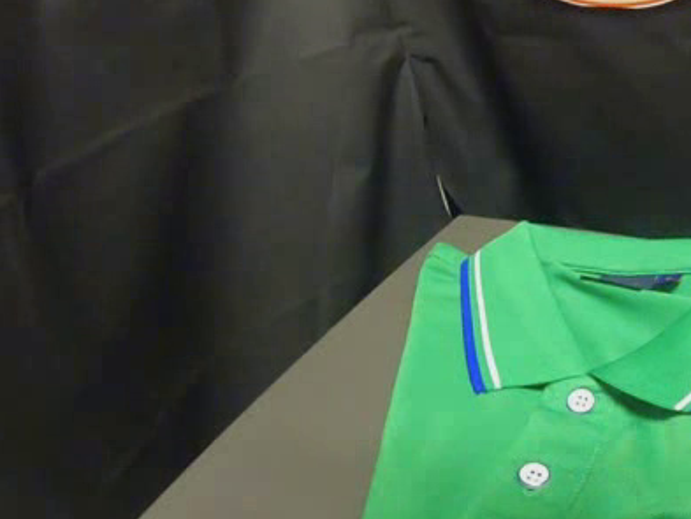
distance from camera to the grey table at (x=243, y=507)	24.9 cm
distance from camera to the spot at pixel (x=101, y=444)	62.2 cm
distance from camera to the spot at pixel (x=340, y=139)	79.9 cm
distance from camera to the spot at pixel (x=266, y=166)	73.2 cm
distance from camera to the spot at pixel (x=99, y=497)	61.9 cm
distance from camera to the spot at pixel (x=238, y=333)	75.2 cm
